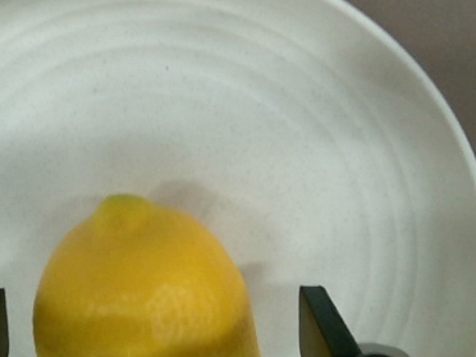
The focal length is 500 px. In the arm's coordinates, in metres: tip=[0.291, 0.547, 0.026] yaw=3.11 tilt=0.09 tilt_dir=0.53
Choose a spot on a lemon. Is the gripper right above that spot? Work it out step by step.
Lemon: pixel (147, 319)
Where the gripper would land: (153, 296)
Offset right in the image ≈ 0.003 m
Offset up in the image ≈ 0.011 m, after correcting for the viewing angle (in raw pixels, the point is below the landing spot)
Image right, in the arm's axes = (cos(yaw), sin(yaw)) = (cos(3.11), sin(3.11)) = (-1.000, 0.032)
Image up, in the arm's axes = (-sin(yaw), cos(yaw)) = (-0.032, -1.000)
Move = offset right · image right + offset up · image up = 0.003 · (-1.000, 0.032) + 0.011 · (-0.032, -1.000) = (-0.003, -0.011) m
Goal = tip + move = (0.291, 0.547) + (-0.003, -0.011) = (0.288, 0.536) m
Distance to move = √((-0.003)² + (-0.011)²) = 0.011 m
Lined up (within 0.02 m)? 0.011 < 0.02, so yes
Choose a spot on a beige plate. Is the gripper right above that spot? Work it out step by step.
Beige plate: pixel (158, 100)
Where the gripper would land: (153, 296)
Offset right in the image ≈ 0.001 m
Offset up in the image ≈ 0.063 m
Image right, in the arm's axes = (cos(yaw), sin(yaw)) = (cos(3.11), sin(3.11)) = (-1.000, 0.032)
Image up, in the arm's axes = (-sin(yaw), cos(yaw)) = (-0.032, -1.000)
Move = offset right · image right + offset up · image up = 0.001 · (-1.000, 0.032) + 0.063 · (-0.032, -1.000) = (-0.003, -0.063) m
Goal = tip + move = (0.291, 0.547) + (-0.003, -0.063) = (0.288, 0.484) m
Distance to move = √((-0.003)² + (-0.063)²) = 0.063 m
Lined up (within 0.02 m)? 0.063 ≥ 0.02, so no
